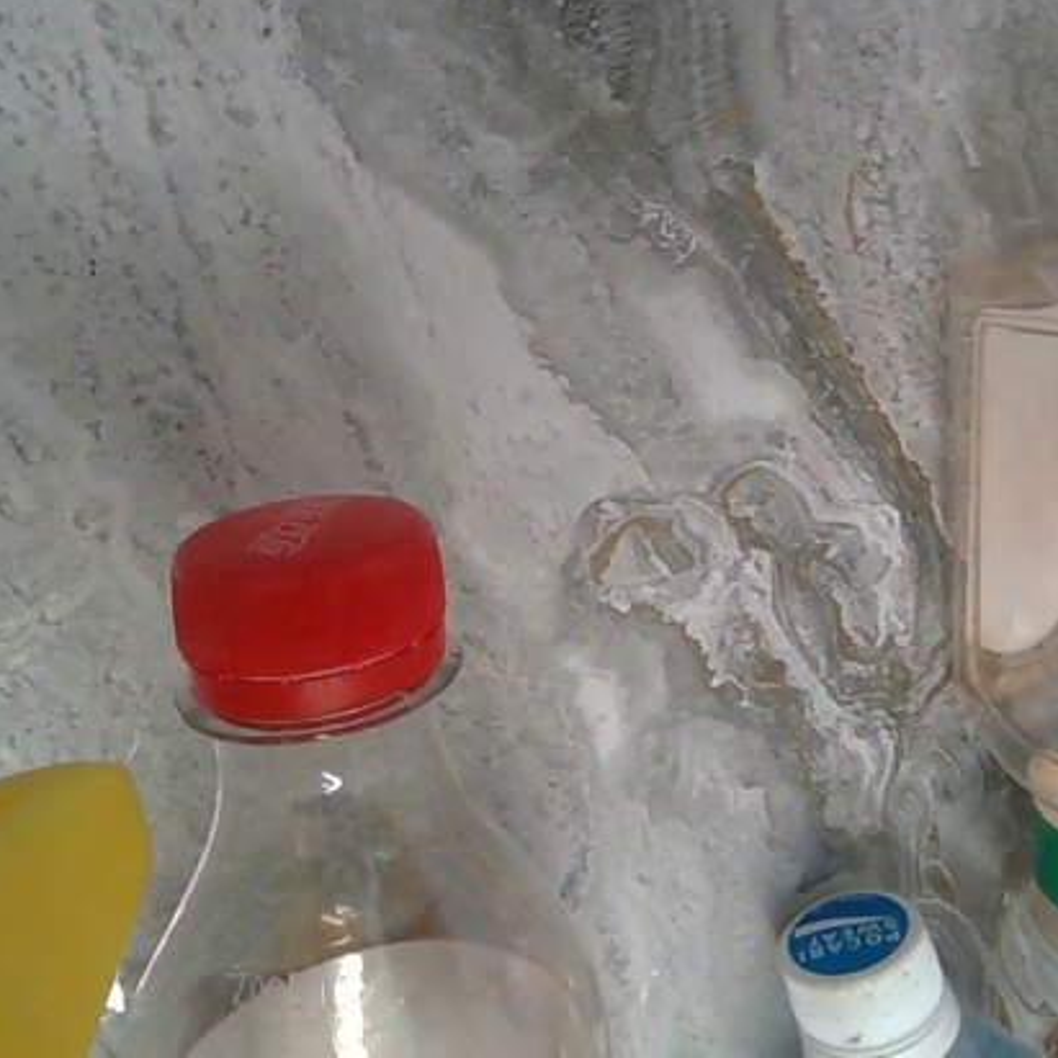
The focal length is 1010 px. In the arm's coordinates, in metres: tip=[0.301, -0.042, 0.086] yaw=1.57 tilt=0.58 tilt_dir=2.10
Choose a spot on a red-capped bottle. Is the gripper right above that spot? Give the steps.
Red-capped bottle: pixel (310, 608)
Spot straight below the gripper: (401, 601)
Error right in the picture ≈ -0.023 m
Error up in the picture ≈ 0.015 m
Picture right, in the arm's axes = (cos(yaw), sin(yaw)) = (cos(1.57), sin(1.57)) = (0.001, 1.000)
Picture up, in the arm's axes = (-sin(yaw), cos(yaw)) = (-1.000, 0.001)
Move = error right × picture right + error up × picture up = -0.023 × (0.001, 1.000) + 0.015 × (-1.000, 0.001) = (-0.015, -0.023) m
Goal = tip + move = (0.301, -0.042) + (-0.015, -0.023) = (0.286, -0.065) m
Length of the move = √((-0.015)² + (-0.023)²) = 0.027 m
Lined up (within 0.02 m)? 0.027 ≥ 0.02, so no
